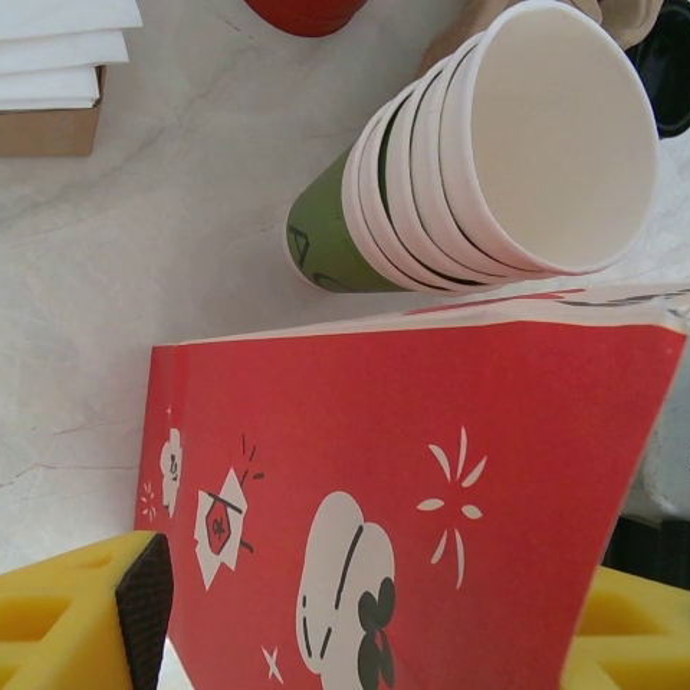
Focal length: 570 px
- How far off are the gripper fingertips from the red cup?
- 13 inches
